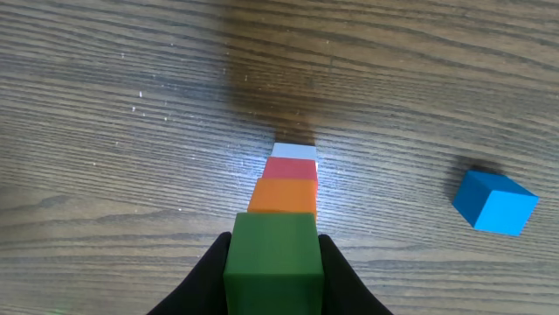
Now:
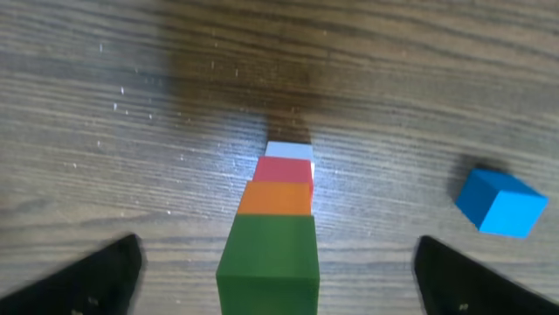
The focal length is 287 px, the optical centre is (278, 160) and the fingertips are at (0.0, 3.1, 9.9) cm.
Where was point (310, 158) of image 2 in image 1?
[314, 159]
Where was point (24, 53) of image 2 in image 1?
[53, 61]
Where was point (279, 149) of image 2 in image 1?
[285, 149]
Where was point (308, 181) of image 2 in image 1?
[313, 180]
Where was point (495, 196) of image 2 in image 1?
[488, 196]
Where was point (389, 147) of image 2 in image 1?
[388, 148]
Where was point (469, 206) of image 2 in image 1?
[465, 205]
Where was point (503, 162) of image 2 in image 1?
[497, 163]
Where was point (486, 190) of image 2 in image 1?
[481, 190]
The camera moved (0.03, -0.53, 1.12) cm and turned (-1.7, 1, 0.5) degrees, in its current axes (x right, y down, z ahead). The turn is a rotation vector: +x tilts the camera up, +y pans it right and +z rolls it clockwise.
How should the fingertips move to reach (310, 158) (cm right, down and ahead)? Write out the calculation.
In image 1: (314, 159)
Lens distortion: small
Corrected for the turn = (314, 159) rotated by (1.7, -1, -0.5) degrees = (309, 150)
Disparity in y = 150 − 158 = -8 px, too small to triangulate
Depth by eye ≈ 15.1 cm
Right of the camera = (x − centre x) × depth ÷ focal length = (310 − 278) × 15.1 ÷ 287 = 1.7 cm
Down from the camera = (y − centre y) × depth ÷ focal length = (158 − 160) × 15.1 ÷ 287 = -0.1 cm
Offset = (right, down, depth) − fingertips = (1.7, -0.1, 15.1) − (0.0, 3.1, 9.9) = (1.7, -3.2, 5.2) cm
If I closed now, would that point be between the fingertips? no
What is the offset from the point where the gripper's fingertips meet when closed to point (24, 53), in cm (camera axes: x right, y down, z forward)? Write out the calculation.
In image 1: (53, 61)
Lens distortion: small
Corrected for the turn = (53, 61) rotated by (1.7, -1, -0.5) degrees = (41, 52)
Disparity in x = 41 − 24 = 17 px
Pixels from centre = 41 − 278 = -237 px
Depth = (focal length × move right − pixels from centre × move ahead) ÷ disparity = (287 × 0.03 − (-237) × 1.12) ÷ 17 = (8.61 − (-265.44)) ÷ 17 = 274.05 ÷ 17 = 16.1 cm
Right of the camera ≈ -14.4 cm
Down from the camera ≈ -6.0 cm
Offset = (right, down, depth) − fingertips = (-14.4, -6.0, 16.1) − (0.0, 3.1, 9.9) = (-14.4, -9.1, 6.2) cm
If I closed now, would that point be between the fingertips? no
